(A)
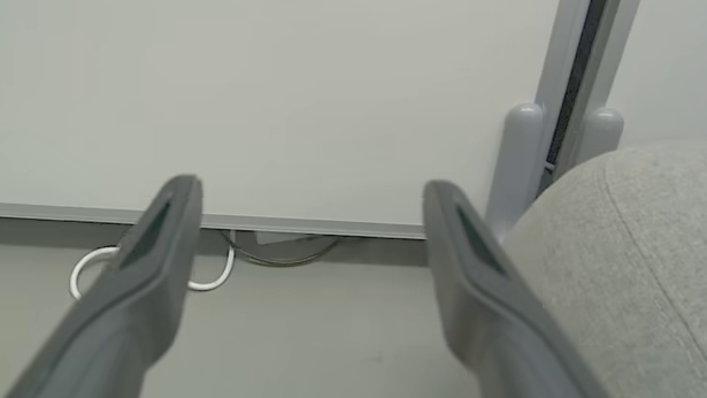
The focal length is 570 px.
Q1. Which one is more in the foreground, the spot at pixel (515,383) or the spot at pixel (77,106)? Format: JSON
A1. {"estimate": "spot at pixel (515,383)"}

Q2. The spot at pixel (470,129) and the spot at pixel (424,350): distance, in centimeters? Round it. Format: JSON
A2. {"estimate_cm": 24}

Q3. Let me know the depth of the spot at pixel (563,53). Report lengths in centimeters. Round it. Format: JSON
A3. {"estimate_cm": 56}

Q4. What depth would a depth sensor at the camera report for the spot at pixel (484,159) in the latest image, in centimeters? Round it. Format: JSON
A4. {"estimate_cm": 63}

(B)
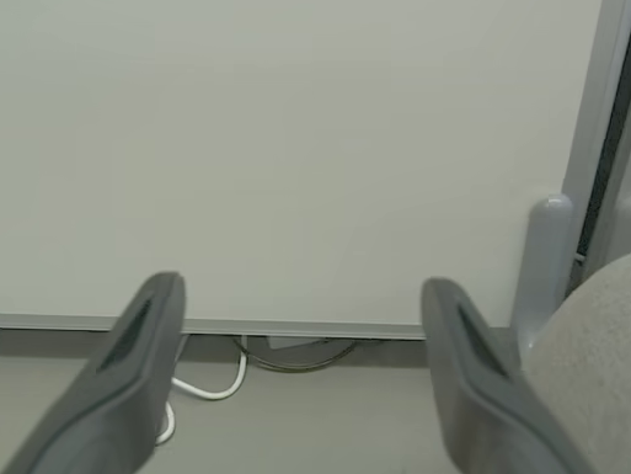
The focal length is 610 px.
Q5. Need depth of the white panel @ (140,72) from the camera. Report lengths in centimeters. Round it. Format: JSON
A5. {"estimate_cm": 55}

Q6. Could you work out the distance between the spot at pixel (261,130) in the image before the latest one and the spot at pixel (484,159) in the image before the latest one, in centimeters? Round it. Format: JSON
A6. {"estimate_cm": 25}

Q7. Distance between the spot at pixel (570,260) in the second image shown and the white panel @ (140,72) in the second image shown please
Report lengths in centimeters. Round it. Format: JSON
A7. {"estimate_cm": 46}

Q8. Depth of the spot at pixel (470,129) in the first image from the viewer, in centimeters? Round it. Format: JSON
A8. {"estimate_cm": 60}

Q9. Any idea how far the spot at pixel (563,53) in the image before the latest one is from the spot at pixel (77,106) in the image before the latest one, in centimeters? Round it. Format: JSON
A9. {"estimate_cm": 51}

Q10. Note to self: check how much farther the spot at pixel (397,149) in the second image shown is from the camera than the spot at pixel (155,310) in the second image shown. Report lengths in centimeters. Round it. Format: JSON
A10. {"estimate_cm": 48}

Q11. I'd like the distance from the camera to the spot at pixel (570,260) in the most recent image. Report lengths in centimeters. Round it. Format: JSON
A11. {"estimate_cm": 62}

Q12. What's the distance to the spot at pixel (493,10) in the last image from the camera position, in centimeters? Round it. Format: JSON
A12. {"estimate_cm": 51}

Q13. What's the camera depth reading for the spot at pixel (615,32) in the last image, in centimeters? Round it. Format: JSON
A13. {"estimate_cm": 51}

